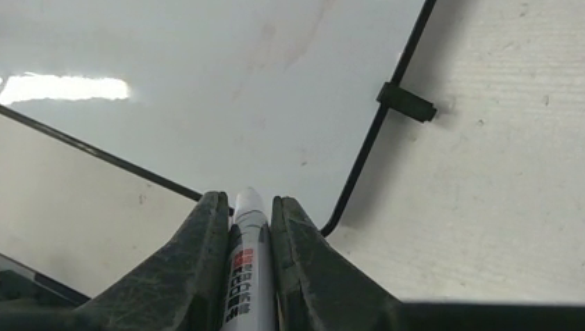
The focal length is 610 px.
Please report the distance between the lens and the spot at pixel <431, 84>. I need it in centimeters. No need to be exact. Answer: About 38 cm.
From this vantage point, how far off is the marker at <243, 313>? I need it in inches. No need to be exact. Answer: About 4 in.
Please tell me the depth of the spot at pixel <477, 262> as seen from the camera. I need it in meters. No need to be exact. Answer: About 0.36 m.
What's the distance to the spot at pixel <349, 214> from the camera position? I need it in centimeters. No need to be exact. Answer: About 41 cm.
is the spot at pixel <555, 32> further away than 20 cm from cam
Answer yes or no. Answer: Yes.
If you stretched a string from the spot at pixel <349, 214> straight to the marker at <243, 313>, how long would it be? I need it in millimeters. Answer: About 320 mm.
